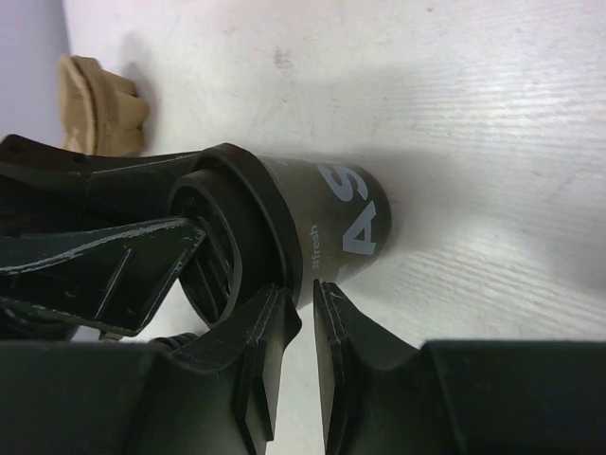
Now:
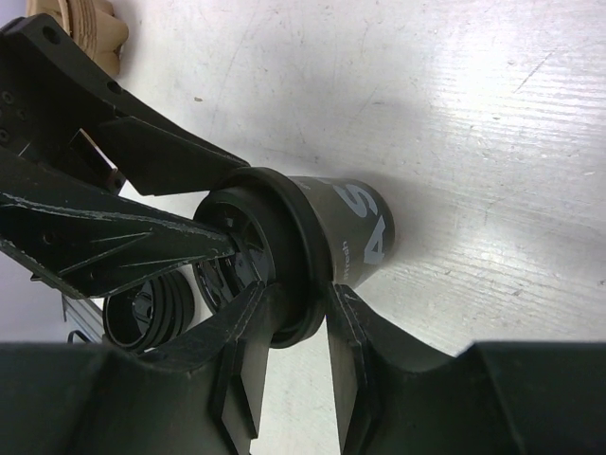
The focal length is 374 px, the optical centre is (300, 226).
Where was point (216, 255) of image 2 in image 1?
moved
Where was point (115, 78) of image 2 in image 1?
[140, 151]
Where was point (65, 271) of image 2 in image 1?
moved
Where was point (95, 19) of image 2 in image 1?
[116, 106]
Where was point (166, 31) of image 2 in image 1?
[182, 112]
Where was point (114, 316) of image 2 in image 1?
hidden
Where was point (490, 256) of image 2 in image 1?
hidden
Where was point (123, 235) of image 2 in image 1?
moved
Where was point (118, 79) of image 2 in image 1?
[143, 152]
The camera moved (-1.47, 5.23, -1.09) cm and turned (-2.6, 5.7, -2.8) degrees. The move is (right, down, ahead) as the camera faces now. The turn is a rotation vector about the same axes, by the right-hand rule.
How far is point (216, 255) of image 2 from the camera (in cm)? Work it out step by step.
Match in image 1: it moved, so can't triangulate
Estimated depth ≈ 17.2 cm
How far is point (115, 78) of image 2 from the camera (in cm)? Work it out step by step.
Match in image 1: (140, 151)
Lens distortion: small
With the camera's turn undone = (140, 151) rotated by (2.6, -5.7, 2.8) degrees = (96, 120)
Disparity in y = 120 − 78 = 42 px
Pixels from centre = 120 − 226 = -106 px
Depth = (focal length × move down − pixels from centre × move ahead) ÷ disparity = (374 × 5.23 − (-106) × (-1.09)) ÷ 42 = (1956.02 − 115.54) ÷ 42 = 1840.48 ÷ 42 = 43.8 cm
